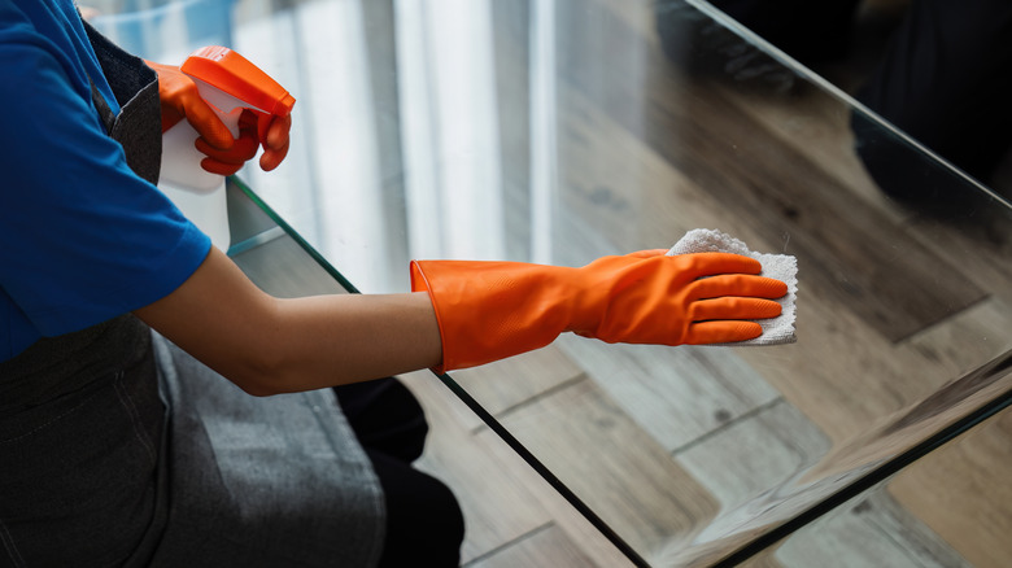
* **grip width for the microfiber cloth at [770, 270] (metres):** 0.12
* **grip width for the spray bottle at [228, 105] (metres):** 0.08
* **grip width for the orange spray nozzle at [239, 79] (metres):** 0.03
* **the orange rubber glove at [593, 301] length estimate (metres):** 0.30
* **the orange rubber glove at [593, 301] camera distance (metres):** 1.27
